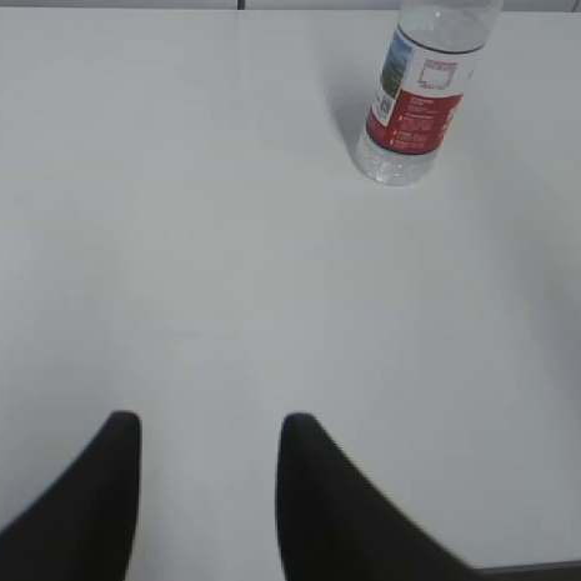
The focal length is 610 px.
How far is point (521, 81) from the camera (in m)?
0.593
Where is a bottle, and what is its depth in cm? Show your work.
Pixel: (441, 36)
Endpoints: (383, 66), (460, 99)
Span in the image = sqrt((460 - 383)^2 + (99 - 66)^2) = 84 px
True span: about 5.8 cm
Depth = focal length * true span / span in the image = 610 * 5.8 / 84 = 42.1 cm
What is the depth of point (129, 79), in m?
0.571
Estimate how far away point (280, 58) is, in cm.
60.7
